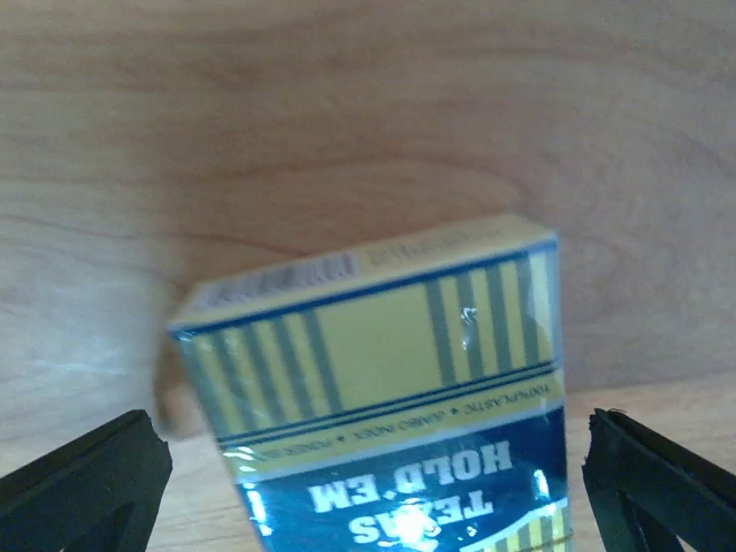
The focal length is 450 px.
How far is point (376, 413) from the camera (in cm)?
8.0
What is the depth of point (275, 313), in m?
0.074
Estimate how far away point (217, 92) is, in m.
0.080
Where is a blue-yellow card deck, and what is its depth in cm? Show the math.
Pixel: (380, 384)
Edge pixels: (200, 399), (562, 382)
Span in the image = sqrt((562 - 200)^2 + (399 - 382)^2) = 362 px
True span ≈ 6.5 cm
Distance from the camera = focal length * true span / span in the image = 450 * 6.5 / 362 = 8.1 cm
